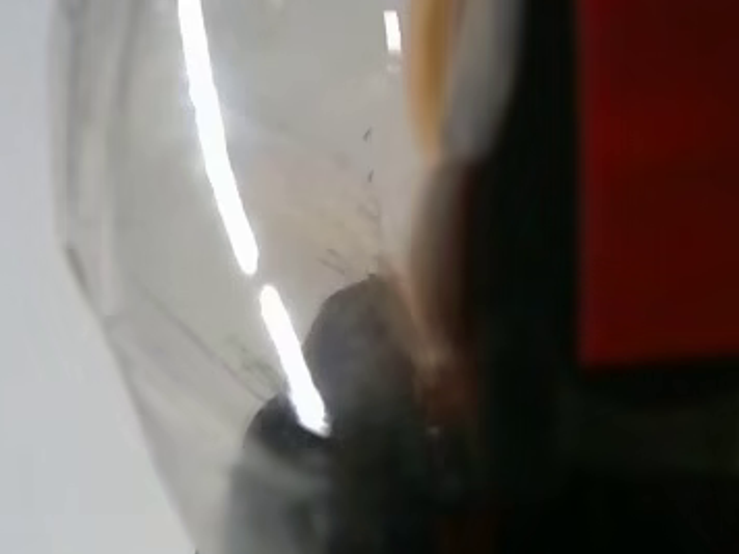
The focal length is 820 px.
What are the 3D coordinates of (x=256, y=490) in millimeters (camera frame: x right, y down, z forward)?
(-25, 48, 191)

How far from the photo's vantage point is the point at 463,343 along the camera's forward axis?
0.560 feet

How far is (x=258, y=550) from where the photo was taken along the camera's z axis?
182mm

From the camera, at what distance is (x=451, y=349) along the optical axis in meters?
0.165

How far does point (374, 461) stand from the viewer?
0.138 m

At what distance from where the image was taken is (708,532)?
0.273ft

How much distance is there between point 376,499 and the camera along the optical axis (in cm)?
12.5

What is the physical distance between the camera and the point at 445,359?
0.527ft

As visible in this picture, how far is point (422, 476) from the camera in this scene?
80 millimetres

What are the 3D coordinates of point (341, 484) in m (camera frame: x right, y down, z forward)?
(-0.004, 0.036, 0.145)

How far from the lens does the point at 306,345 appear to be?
0.209 metres

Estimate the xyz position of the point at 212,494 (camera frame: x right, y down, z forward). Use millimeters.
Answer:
(-41, 58, 226)

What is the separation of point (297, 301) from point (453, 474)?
0.493 ft
